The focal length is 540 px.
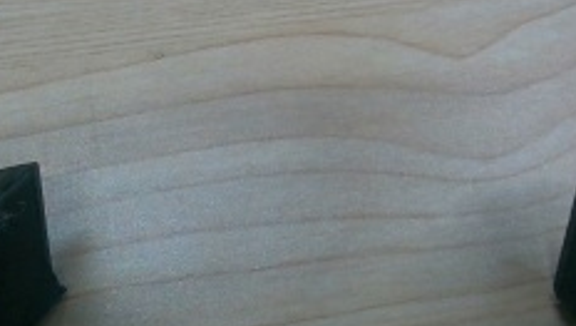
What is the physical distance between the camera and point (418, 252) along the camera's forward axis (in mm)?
103

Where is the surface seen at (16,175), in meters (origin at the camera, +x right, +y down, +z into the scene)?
(-0.040, 0.002, 0.077)

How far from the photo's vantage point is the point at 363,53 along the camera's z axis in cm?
12.2

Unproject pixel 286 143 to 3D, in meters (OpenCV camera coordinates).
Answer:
(0.000, -0.004, 0.111)

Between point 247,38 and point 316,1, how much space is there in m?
0.020

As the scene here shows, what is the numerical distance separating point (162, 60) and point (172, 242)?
4.2cm

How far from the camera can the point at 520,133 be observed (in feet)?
0.377

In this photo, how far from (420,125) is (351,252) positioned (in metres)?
0.032

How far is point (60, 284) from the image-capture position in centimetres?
9.5

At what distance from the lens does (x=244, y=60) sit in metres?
0.119

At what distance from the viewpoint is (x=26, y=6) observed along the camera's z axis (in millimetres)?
123

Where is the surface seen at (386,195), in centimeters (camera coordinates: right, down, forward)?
(1.9, 0.6, 10.7)

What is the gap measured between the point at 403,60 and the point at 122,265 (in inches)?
2.90

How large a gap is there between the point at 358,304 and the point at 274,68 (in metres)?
0.053

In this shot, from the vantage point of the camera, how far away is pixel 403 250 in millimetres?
103

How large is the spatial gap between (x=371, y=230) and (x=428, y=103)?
0.105ft

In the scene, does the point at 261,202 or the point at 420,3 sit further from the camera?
the point at 420,3

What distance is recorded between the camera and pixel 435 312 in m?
0.098

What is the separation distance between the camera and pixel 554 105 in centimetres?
11.8

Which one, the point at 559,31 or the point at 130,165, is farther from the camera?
the point at 559,31
